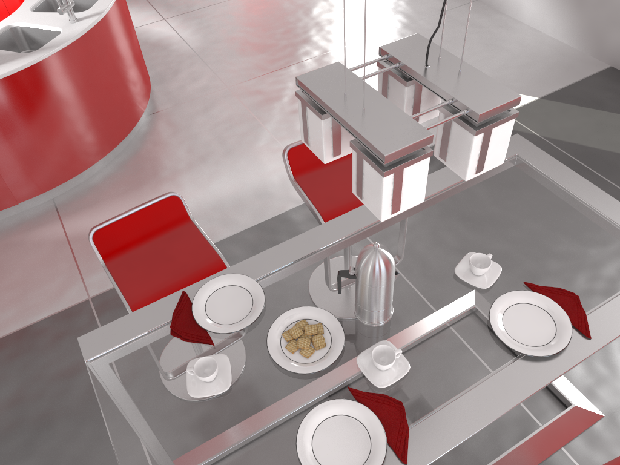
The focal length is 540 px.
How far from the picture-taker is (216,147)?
12.3 ft

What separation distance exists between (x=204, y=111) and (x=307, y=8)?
1834 mm

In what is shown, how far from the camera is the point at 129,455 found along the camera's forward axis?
1.30 m

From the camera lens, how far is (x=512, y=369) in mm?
1391

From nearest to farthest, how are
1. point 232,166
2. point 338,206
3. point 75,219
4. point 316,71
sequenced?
point 316,71 → point 338,206 → point 75,219 → point 232,166

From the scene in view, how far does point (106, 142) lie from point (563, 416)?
309 cm

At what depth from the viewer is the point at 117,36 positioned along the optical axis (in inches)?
138

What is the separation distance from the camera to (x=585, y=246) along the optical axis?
1.66 metres

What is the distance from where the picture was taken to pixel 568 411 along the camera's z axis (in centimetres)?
228

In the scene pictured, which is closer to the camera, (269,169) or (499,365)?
(499,365)

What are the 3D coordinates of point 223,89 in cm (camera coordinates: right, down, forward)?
(-69, -114, 428)

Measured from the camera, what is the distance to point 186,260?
6.77ft

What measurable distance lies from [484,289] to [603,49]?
3.53 m

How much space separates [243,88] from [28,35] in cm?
154

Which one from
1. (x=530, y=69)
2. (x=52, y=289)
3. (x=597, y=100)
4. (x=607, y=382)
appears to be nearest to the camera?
(x=607, y=382)

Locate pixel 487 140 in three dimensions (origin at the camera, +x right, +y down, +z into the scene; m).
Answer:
(0.33, -0.17, 0.99)

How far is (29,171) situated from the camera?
325 centimetres

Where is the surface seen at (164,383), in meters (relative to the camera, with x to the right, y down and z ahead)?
(-0.38, 0.40, 1.42)

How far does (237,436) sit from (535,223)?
1.13 m

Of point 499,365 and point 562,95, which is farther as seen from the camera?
point 562,95

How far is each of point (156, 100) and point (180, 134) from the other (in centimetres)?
54

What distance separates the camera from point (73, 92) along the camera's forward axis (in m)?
3.23

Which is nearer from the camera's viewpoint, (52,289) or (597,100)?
(52,289)
